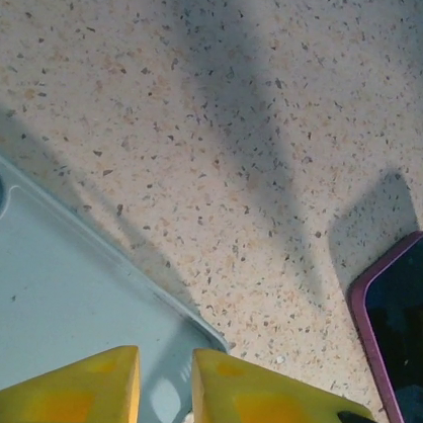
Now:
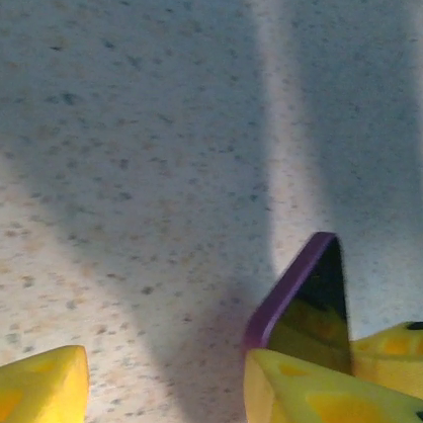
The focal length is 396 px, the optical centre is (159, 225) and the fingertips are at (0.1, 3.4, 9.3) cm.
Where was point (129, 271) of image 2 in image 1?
[307, 217]
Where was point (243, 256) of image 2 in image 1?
[387, 223]
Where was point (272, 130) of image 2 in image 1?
[415, 122]
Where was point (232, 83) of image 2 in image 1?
[386, 81]
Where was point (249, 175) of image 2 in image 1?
[395, 157]
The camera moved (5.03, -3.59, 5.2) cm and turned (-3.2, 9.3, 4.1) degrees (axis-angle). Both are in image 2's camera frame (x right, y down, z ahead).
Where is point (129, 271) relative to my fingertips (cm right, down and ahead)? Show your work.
In image 1: (307, 217)
Lens distortion: small
Without the rotation = (307, 217) rotated by (3.2, -9.3, -4.1) degrees = (236, 188)
Parallax in x = 236 − 129 = 107 px
Pixels from centre = 236 − 159 = 77 px
Depth = (focal length × move right − pixels from centre × move ahead) / parallax = (396 × 5.03 − 77 × 5.2) / 107 = (1991.88 − 400.4) / 107 = 1591.48 / 107 = 14.9 cm
Right of the camera = (x − centre x) × depth / focal length = (129 − 159) × 14.9 / 396 = -1.1 cm
Down from the camera = (y − centre y) × depth / focal length = (271 − 225) × 14.9 / 396 = 1.7 cm
From the fingertips = (right, down, depth) − fingertips = (-1.1, 1.7, 14.9) − (0.1, 3.4, 9.3) = (-1.2, -1.7, 5.6) cm
Is that point where the fingertips would close? no
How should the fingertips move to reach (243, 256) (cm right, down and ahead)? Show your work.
In image 1: (387, 223)
Lens distortion: small
Without the rotation = (387, 223) rotated by (3.2, -9.3, -4.1) degrees = (307, 189)
Parallax in y = 189 − 256 = -67 px
Pixels from centre = 189 − 225 = -36 px
Depth = (focal length × move down − pixels from centre × move ahead) / parallax = (396 × (-3.59) − (-36) × 5.2) / (-67) = (-1421.64 − (-187.2)) / (-67) = -1234.44 / (-67) = 18.4 cm
Right of the camera = (x − centre x) × depth / focal length = (243 − 159) × 18.4 / 396 = 3.9 cm
Down from the camera = (y − centre y) × depth / focal length = (256 − 225) × 18.4 / 396 = 1.4 cm
From the fingertips = (right, down, depth) − fingertips = (3.9, 1.4, 18.4) − (0.1, 3.4, 9.3) = (3.8, -2.0, 9.1) cm
Is that point where the fingertips would close? no
